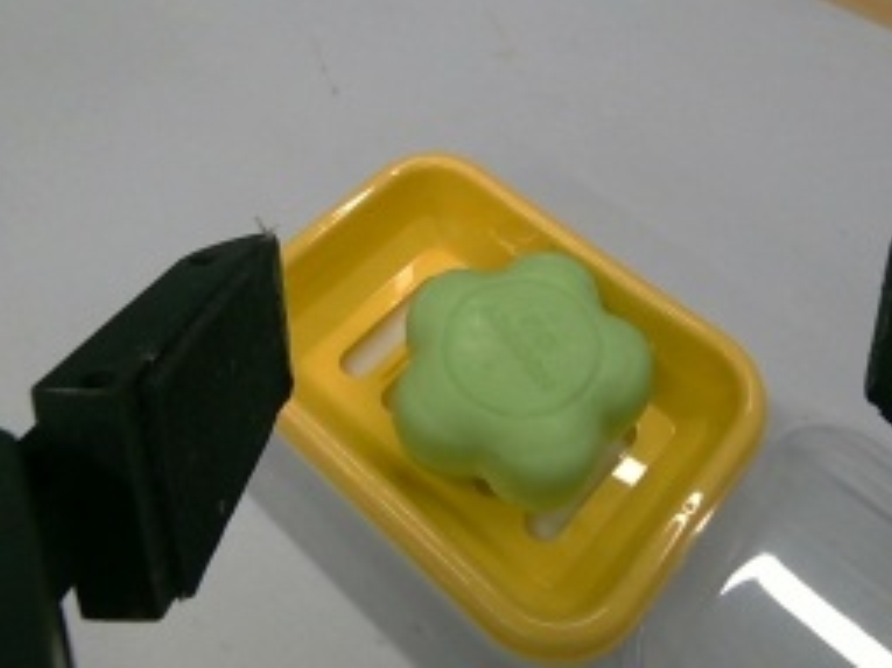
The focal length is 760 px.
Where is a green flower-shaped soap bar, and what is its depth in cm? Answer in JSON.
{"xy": [522, 389], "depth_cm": 17.6}
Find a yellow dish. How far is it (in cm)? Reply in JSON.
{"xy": [557, 589], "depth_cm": 18.4}
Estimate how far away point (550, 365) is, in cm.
18.0
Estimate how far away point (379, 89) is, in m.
0.30
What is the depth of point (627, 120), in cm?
29.3
